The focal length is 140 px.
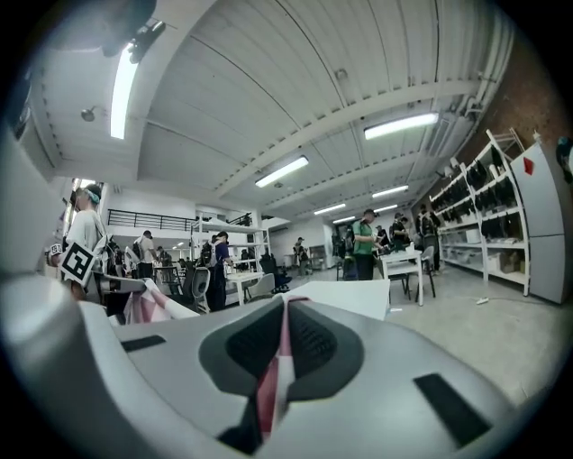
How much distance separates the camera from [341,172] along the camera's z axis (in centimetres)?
329.9

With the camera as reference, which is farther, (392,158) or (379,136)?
(392,158)

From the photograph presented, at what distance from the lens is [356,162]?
287.1 centimetres

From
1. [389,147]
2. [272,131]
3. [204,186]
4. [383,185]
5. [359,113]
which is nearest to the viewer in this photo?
[359,113]

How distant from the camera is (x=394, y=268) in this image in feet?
5.768

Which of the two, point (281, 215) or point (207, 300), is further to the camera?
point (281, 215)

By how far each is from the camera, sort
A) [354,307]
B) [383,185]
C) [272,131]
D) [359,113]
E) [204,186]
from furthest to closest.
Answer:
[383,185], [204,186], [272,131], [359,113], [354,307]

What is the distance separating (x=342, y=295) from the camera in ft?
2.470

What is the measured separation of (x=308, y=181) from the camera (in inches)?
143.58

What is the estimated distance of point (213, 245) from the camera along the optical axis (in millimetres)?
2104

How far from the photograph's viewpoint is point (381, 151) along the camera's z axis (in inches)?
96.36

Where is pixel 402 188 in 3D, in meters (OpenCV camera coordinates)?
(3.776, -1.345, 3.518)

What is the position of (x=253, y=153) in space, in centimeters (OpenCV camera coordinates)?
(-62.1, -142.4, 232.6)

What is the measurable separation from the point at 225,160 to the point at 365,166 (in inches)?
130.19

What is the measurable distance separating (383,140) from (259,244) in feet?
12.887

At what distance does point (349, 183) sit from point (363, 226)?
2327 millimetres

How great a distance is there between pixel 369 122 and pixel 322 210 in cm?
352.8

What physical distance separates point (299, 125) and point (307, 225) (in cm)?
406.1

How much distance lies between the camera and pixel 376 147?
2.317 meters

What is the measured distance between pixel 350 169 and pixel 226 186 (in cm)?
312.5

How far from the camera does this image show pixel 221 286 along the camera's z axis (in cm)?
198.3

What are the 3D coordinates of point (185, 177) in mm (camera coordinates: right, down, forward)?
(-2274, -1177, 2533)

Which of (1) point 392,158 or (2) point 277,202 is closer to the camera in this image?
(1) point 392,158
